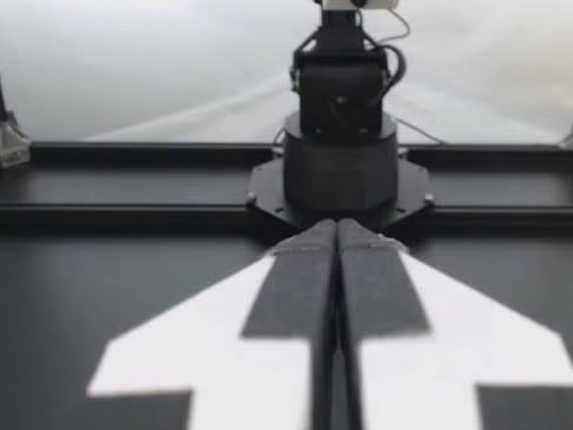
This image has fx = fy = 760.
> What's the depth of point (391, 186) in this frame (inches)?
Maybe 29.1 in.
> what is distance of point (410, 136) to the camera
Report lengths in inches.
I'd say 38.7 in.
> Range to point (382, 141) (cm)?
70.2 cm.
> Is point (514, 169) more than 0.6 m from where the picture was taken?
Yes
